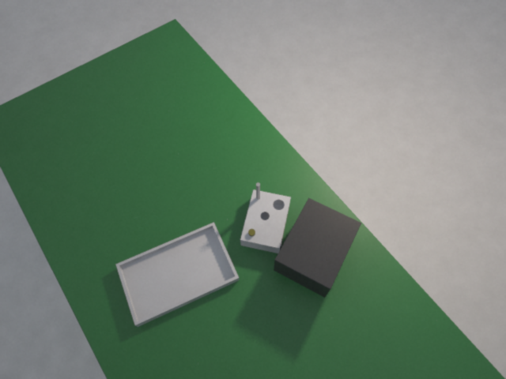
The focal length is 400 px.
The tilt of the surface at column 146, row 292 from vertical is 90 deg.
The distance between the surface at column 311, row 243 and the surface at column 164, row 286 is 11.8 in.
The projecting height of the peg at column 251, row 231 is 0.3 in.
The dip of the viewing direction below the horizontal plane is 63 deg.
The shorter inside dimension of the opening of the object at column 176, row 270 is 4.6 in.
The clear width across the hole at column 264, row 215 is 0.7 in.
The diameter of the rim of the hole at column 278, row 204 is 1.0 in.
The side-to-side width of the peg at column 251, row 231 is 0.6 in.
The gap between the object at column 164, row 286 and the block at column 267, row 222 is 1.3 in.
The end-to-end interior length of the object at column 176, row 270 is 7.8 in.
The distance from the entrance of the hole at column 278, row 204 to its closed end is 0.7 in.
